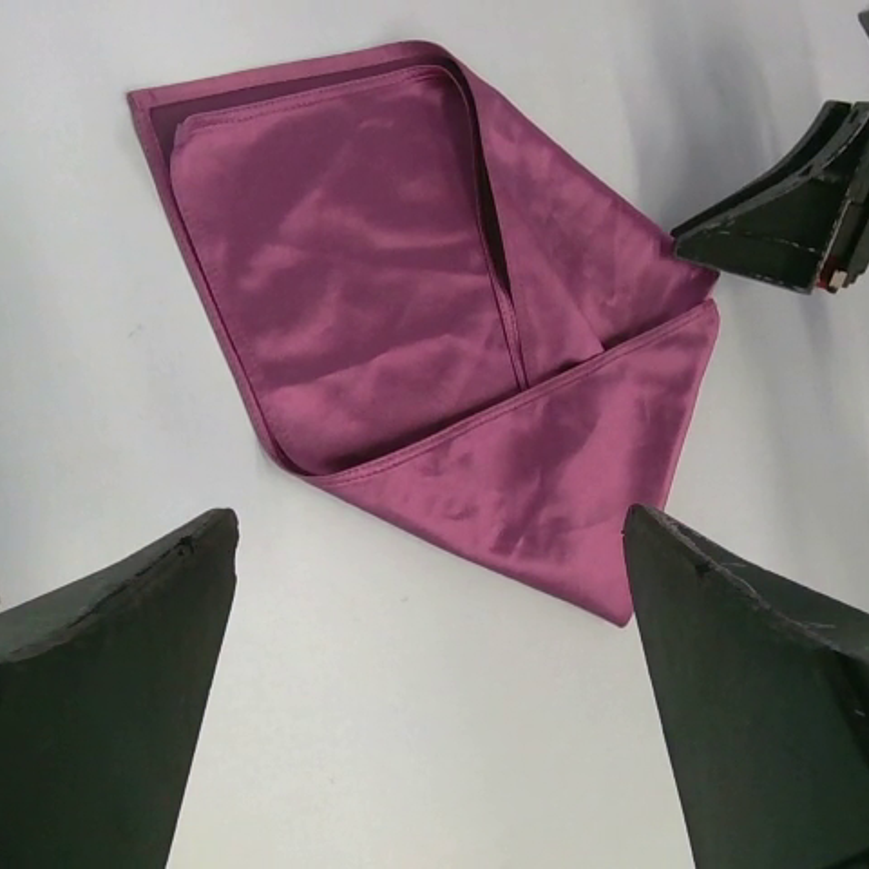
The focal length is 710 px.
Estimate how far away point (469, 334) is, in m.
0.388
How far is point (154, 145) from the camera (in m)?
0.318
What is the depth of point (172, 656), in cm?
11.3
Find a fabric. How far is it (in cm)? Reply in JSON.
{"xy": [464, 339], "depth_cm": 38.6}
